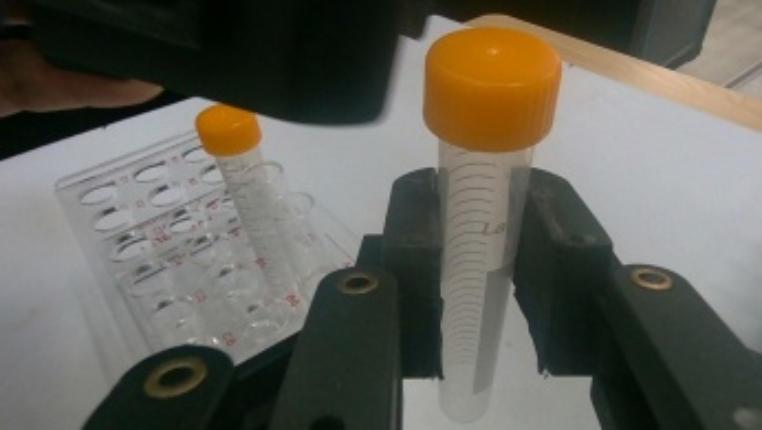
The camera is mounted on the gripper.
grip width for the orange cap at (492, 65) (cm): 1.9
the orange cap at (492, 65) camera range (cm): 6.7
